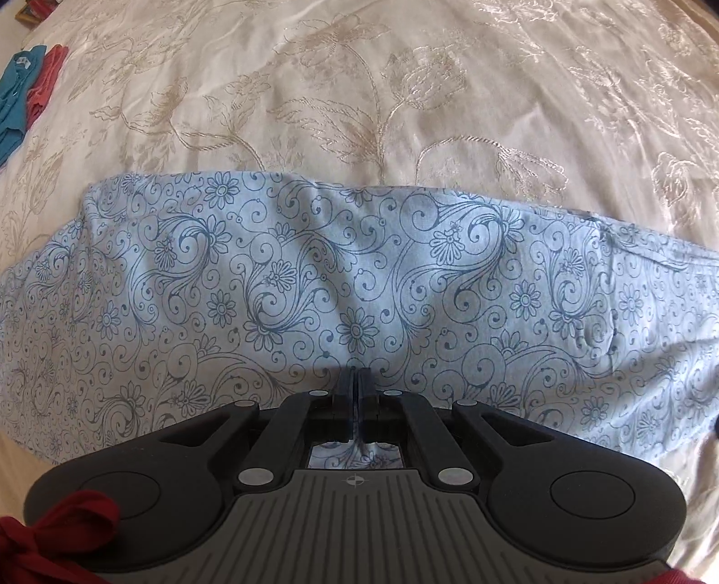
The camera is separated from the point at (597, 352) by 13.8 centimetres.
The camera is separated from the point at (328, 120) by 17.9 centimetres.
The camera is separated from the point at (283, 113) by 18.2 centimetres.
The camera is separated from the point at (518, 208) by 15.1 centimetres.
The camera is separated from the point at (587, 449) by 6.0 centimetres.
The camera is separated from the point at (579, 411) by 13.2 centimetres.
